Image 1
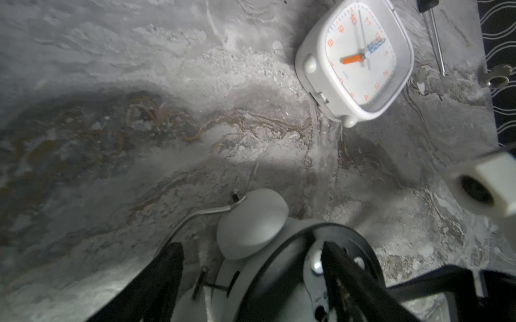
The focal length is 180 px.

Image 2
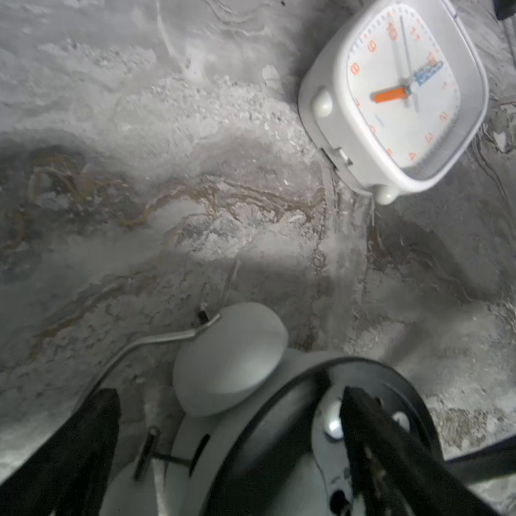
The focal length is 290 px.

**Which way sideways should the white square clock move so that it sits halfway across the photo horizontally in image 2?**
left

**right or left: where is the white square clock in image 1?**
right

